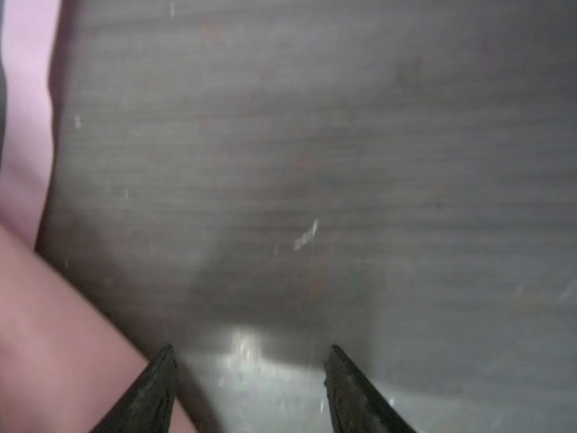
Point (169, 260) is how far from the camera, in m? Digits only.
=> 0.096
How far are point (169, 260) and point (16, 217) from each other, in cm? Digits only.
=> 7.3
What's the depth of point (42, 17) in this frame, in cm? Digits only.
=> 8.1
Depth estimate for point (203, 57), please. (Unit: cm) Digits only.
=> 8.5
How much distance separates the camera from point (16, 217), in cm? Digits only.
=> 9.3
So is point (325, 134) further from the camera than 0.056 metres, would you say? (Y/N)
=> Y.
